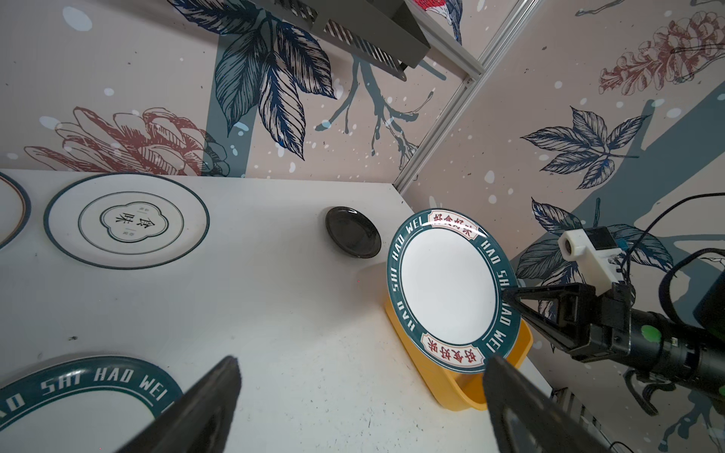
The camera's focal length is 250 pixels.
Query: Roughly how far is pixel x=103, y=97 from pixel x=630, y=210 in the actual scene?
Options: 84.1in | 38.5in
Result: 38.5in
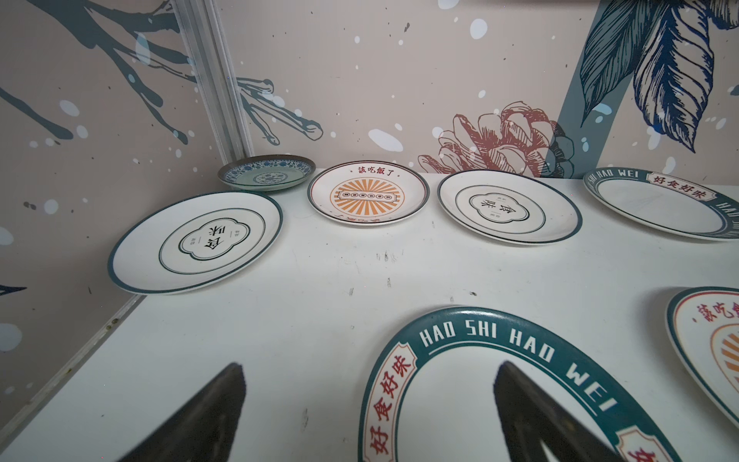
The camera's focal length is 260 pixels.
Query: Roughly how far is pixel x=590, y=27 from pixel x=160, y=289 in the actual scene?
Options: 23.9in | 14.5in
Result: 23.9in
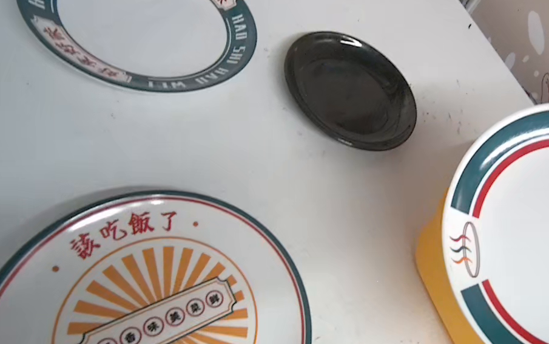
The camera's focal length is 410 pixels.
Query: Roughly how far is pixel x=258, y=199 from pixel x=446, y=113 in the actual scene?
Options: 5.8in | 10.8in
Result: 10.8in
